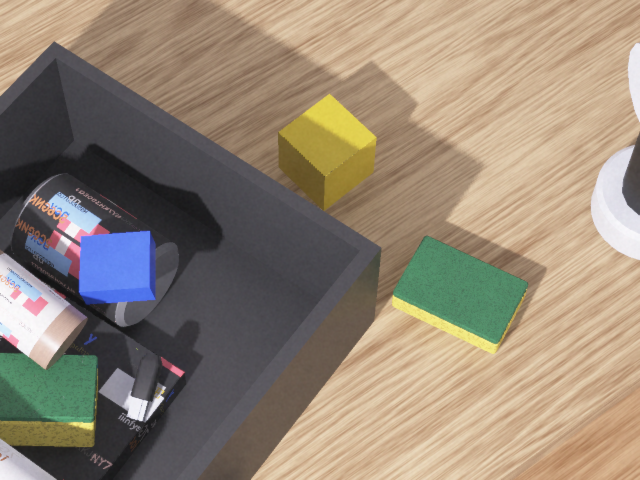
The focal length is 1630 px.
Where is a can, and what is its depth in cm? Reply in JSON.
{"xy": [62, 230], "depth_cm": 120.6}
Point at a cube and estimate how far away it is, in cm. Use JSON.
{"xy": [326, 152], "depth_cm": 126.5}
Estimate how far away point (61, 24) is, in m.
1.386
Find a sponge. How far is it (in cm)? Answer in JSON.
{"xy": [459, 294], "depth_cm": 124.2}
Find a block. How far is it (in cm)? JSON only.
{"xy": [117, 267], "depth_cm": 116.6}
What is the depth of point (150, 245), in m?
1.174
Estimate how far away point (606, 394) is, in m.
1.231
